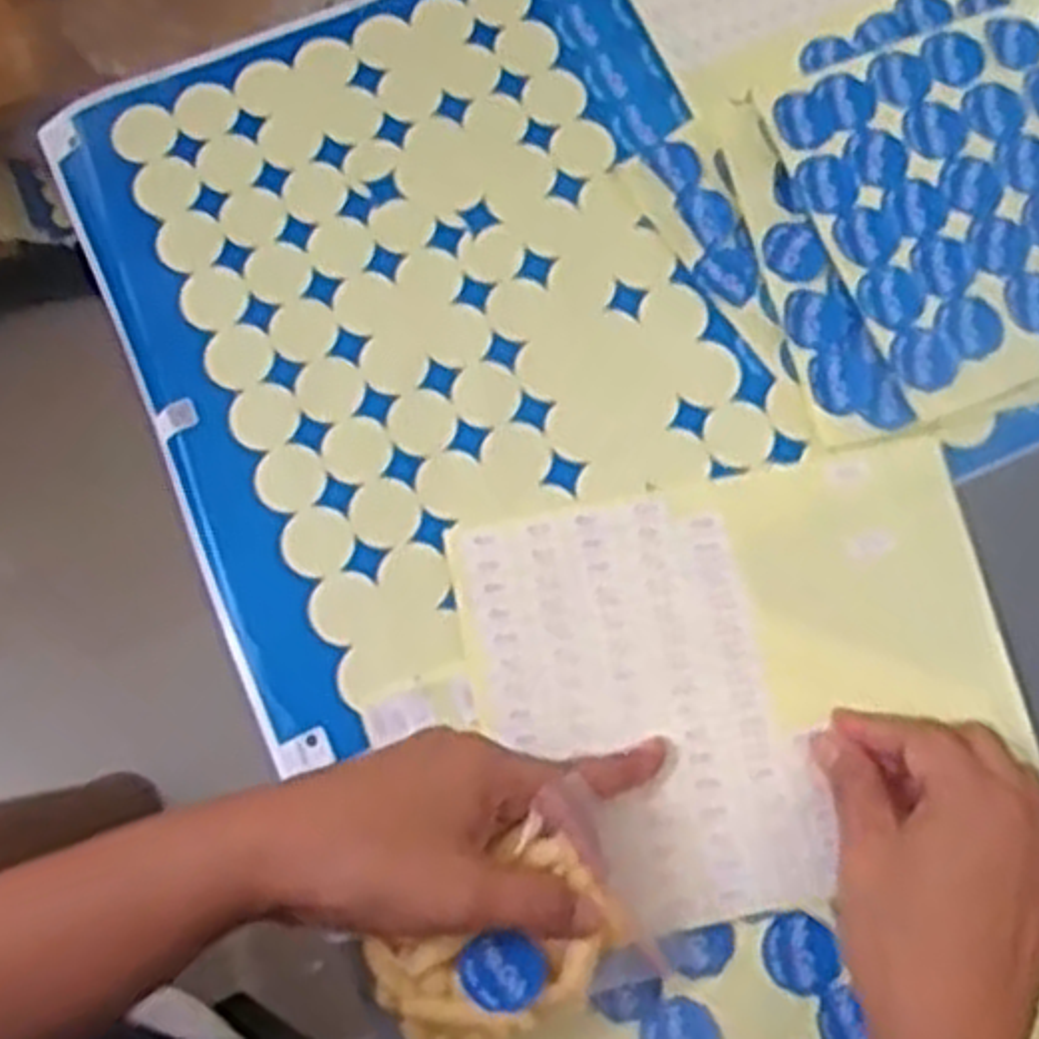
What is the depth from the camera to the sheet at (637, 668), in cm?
53.5
